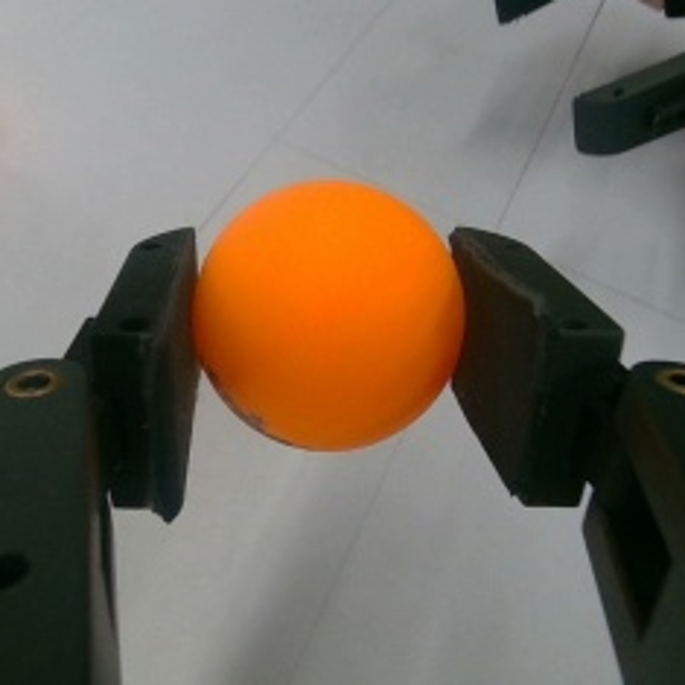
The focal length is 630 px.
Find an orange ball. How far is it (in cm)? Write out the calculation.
Pixel: (327, 301)
Endpoints: (234, 409), (424, 219)
Apparent size = sqrt((424 - 234)^2 + (409 - 219)^2) = 269 px
True size ≈ 4.4 cm
Depth = focal length * true size / apparent size = 630 * 4.4 / 269 = 10.3 cm
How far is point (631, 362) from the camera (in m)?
0.209
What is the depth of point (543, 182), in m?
0.256
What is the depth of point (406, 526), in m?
0.171
